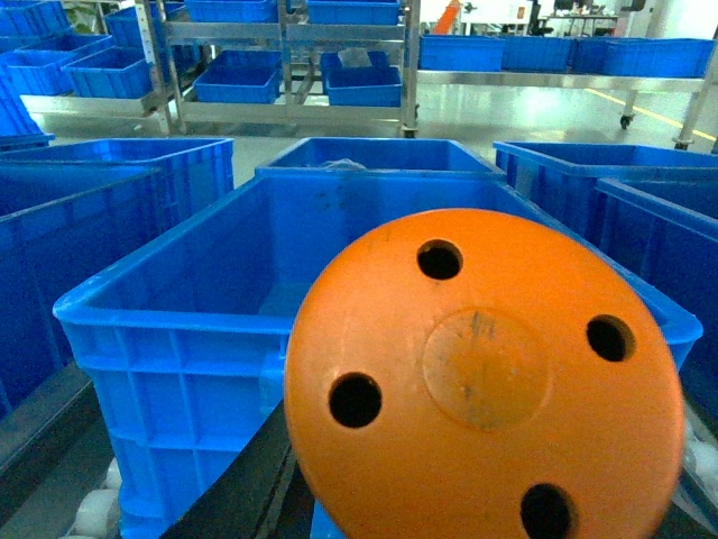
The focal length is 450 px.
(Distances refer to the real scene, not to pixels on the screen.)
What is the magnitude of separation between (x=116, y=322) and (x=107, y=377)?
43 mm

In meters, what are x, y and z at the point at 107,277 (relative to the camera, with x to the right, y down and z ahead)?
(-0.147, -0.001, 0.255)

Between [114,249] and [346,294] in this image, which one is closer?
[346,294]

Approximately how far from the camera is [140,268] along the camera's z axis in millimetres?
281

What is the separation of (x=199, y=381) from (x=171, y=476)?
0.231 ft

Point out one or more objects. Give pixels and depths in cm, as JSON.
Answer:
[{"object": "orange cap", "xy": [481, 383], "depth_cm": 6.9}]

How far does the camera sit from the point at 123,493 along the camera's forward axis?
0.26 meters

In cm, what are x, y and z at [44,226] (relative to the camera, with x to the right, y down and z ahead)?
(-29.4, -4.9, 40.8)

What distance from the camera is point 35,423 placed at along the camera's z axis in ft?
1.14

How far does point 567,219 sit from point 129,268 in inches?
23.42

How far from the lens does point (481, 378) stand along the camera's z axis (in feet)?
0.23

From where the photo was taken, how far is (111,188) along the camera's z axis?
0.51 meters

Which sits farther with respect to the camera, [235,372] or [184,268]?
[184,268]

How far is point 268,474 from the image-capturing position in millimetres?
71

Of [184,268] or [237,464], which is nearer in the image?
[237,464]

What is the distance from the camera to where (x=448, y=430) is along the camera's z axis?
2.99 inches

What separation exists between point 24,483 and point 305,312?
0.37 meters

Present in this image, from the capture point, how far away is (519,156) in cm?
86.1
